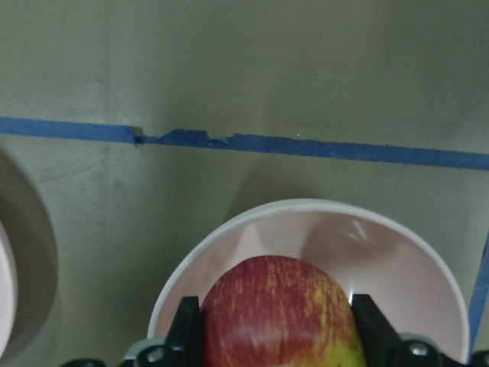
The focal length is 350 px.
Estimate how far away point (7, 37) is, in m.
0.18
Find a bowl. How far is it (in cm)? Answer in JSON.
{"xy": [376, 258], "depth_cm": 20.8}
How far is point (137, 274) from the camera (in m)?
0.21
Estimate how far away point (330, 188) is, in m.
0.20
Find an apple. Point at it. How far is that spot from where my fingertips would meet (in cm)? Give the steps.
Where the fingertips would meet: pixel (273, 311), depth ≈ 16.0 cm
Apple: pixel (276, 311), depth ≈ 12.8 cm
Forward = object depth − fingertip depth = 12.8 − 16.0 = -3.2 cm
Right of the fingertips ≈ -0.2 cm
Down from the fingertips ≈ -1.2 cm
Total distance = √(forward² + right² + down²) = √((-3.2)² + (-0.2)² + (-1.2)²) = 3.4 cm
